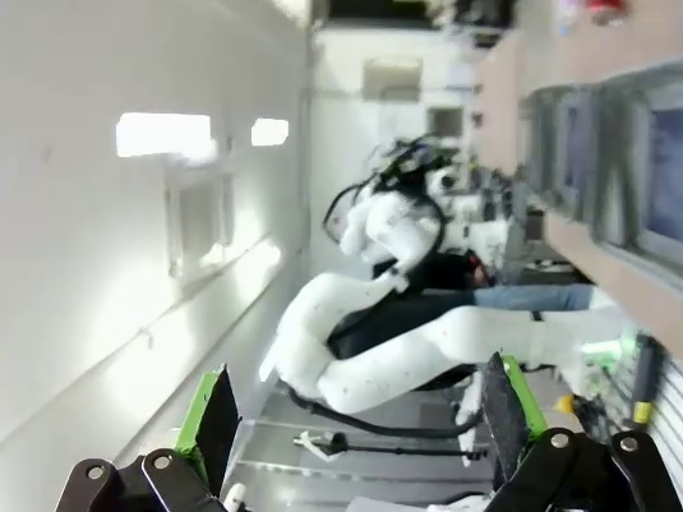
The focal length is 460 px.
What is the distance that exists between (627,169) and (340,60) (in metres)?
5.324

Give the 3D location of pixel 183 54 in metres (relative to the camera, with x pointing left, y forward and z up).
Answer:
(1.008, 2.685, 1.288)

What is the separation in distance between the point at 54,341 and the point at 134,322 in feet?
2.002

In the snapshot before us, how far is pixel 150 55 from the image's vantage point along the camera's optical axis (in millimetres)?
2366

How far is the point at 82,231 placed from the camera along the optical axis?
6.487 feet

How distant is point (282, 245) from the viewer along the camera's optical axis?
14.649ft

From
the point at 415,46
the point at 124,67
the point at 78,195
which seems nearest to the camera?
the point at 78,195

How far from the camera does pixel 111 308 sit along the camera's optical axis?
7.243 ft

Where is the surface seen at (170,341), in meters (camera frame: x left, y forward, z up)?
(1.049, 2.719, -0.529)

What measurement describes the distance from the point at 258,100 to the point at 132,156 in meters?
1.774

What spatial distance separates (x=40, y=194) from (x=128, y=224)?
646 mm

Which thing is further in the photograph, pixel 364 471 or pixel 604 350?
pixel 364 471

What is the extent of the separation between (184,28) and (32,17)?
129.1 centimetres

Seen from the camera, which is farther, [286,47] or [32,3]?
[286,47]

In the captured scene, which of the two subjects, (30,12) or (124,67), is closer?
(30,12)

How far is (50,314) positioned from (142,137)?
1108 mm

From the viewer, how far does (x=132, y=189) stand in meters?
2.340

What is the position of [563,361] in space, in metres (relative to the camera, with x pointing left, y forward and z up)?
(-0.454, 0.868, -0.217)

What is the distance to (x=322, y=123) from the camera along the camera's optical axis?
18.105 feet

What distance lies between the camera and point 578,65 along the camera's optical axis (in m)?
0.762

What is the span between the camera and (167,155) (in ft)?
8.626

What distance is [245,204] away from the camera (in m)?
3.669

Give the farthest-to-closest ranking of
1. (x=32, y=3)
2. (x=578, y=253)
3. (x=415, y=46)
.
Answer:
(x=415, y=46) → (x=32, y=3) → (x=578, y=253)
